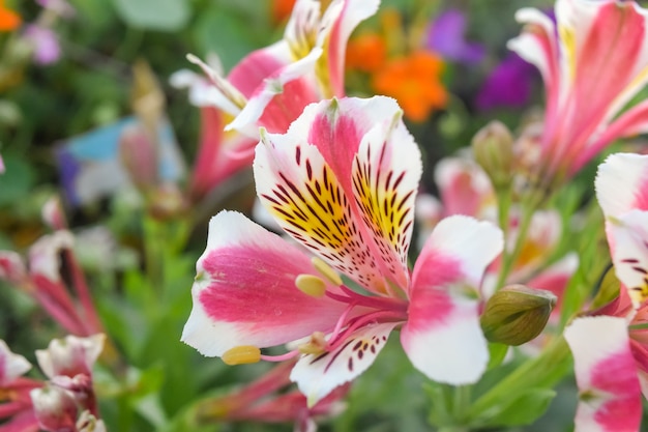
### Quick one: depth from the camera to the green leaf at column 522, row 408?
~227 millimetres

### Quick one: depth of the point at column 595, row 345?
~181 millimetres

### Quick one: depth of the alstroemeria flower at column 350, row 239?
~207 millimetres

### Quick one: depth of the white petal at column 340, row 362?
~192 millimetres

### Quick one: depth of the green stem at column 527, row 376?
~235 millimetres

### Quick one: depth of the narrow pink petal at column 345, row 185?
~201 millimetres

